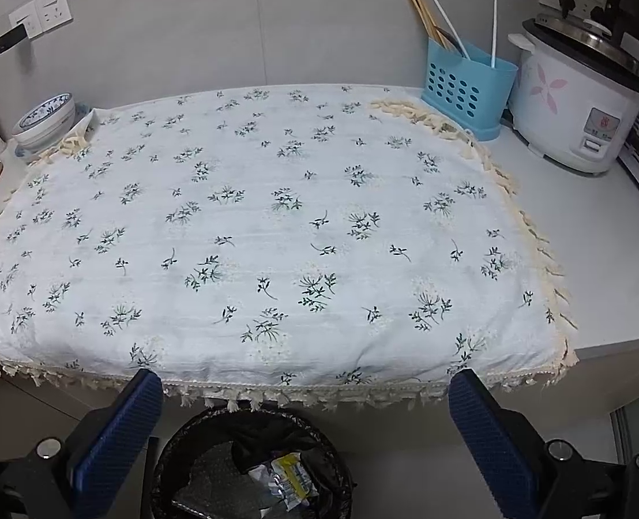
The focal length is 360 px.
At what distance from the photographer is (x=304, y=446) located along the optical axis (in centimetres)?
50.9

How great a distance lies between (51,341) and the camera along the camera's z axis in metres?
0.309

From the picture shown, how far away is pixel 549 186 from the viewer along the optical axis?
460mm

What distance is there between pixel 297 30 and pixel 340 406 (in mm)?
616

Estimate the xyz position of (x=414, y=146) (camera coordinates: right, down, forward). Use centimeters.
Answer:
(14.4, -17.1, 50.2)

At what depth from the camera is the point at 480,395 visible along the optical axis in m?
0.092

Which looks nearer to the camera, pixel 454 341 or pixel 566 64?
pixel 454 341

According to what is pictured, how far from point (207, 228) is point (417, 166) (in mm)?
291

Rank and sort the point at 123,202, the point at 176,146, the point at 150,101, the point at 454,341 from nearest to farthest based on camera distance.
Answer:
1. the point at 454,341
2. the point at 123,202
3. the point at 176,146
4. the point at 150,101

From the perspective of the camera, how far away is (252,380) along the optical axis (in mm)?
320

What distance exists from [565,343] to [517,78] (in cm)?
43.9

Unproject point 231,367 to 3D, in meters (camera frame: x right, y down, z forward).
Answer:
(-0.080, 0.098, 0.305)

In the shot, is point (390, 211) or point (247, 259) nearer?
point (247, 259)

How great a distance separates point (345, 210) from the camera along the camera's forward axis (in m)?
0.417

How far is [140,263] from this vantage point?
37.2 cm

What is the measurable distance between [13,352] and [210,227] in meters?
0.311

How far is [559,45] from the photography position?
1.165ft

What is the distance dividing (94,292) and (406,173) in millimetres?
420

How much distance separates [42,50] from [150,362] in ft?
2.412

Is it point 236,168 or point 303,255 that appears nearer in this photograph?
point 303,255

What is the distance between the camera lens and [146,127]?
1.866ft

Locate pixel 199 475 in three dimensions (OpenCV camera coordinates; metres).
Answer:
(-0.196, 0.352, 0.480)

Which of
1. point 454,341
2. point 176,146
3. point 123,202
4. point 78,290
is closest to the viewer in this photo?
point 454,341
